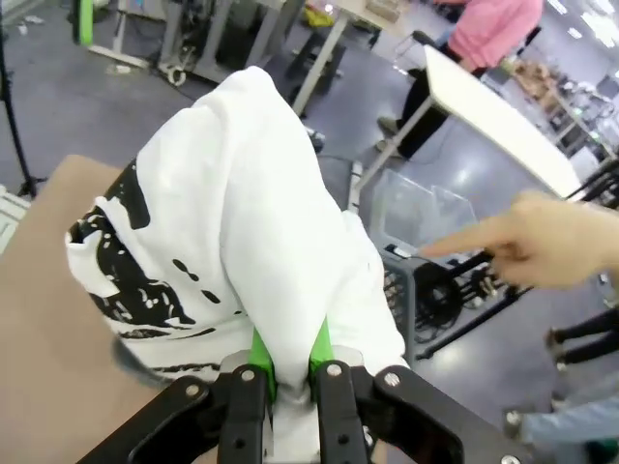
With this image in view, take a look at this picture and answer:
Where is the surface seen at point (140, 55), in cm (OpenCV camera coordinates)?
(-110.7, -121.4, 189.4)

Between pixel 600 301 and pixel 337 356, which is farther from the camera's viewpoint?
pixel 600 301

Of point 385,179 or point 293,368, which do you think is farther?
point 385,179

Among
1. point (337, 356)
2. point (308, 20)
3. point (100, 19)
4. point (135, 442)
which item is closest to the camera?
point (135, 442)

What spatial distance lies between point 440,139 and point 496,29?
1410 millimetres

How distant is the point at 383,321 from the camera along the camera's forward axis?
5.75 inches

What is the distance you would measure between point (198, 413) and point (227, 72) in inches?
85.05

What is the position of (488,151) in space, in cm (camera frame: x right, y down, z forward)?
(192.1, -96.3, 336.4)

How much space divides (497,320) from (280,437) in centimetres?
231.8

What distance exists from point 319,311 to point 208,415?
0.166ft

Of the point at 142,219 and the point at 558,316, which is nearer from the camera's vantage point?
the point at 142,219

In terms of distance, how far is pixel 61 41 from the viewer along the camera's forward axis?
68.17 inches

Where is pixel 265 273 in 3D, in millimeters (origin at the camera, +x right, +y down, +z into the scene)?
(-14, 10, 113)

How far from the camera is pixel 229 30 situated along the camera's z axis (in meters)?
2.002

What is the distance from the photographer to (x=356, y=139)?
2.349 meters

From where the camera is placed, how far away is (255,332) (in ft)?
0.408

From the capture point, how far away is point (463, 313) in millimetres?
1919

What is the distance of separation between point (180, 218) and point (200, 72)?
2113 mm

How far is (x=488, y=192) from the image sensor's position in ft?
9.308

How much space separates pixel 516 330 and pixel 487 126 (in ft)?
4.912

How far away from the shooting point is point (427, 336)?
67.01 inches

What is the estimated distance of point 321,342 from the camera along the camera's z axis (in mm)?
117

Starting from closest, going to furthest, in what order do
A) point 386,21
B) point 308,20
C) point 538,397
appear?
point 386,21 < point 538,397 < point 308,20
